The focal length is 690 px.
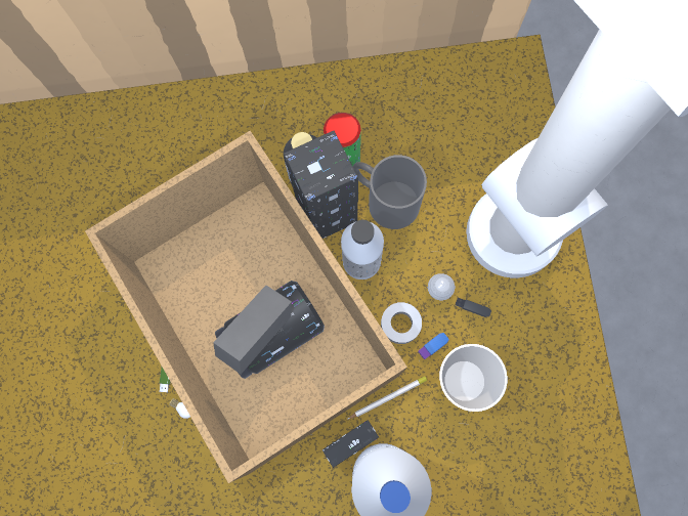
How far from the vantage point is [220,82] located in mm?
1149

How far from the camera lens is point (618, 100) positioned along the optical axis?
1.768ft

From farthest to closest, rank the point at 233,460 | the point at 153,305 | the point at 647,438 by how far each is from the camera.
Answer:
the point at 647,438 → the point at 153,305 → the point at 233,460

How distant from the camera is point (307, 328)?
974 mm

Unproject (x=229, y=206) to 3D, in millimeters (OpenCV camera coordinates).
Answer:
(-181, -82, 1095)

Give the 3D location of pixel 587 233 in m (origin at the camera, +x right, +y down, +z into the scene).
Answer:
(0.674, -0.067, 1.963)

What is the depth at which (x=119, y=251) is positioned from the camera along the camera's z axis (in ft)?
3.303

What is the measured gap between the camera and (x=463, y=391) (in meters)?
1.021

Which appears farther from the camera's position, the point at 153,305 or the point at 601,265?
the point at 601,265

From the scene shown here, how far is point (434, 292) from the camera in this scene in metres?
1.027

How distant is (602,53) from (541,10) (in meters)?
1.762

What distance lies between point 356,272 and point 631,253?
1.203m

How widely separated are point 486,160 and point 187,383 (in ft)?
1.879

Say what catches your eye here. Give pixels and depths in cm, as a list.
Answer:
- ball [440, 287]: 102.2 cm
- mug [394, 189]: 109.5 cm
- block [252, 329]: 90.3 cm
- plug [433, 345]: 102.8 cm

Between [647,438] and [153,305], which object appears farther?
[647,438]

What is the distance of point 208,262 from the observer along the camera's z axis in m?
1.074

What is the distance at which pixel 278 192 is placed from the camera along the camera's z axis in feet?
3.180

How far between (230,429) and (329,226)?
0.331 metres
